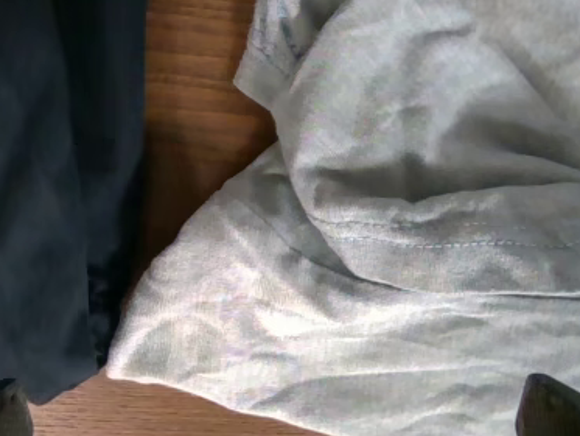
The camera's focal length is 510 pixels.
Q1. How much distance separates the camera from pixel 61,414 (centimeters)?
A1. 20

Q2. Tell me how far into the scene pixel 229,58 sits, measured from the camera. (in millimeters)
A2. 167

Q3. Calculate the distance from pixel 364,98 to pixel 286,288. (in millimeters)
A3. 62

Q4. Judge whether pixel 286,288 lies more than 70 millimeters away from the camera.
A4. yes

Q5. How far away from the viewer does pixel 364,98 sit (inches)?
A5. 6

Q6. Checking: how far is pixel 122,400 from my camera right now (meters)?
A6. 0.20

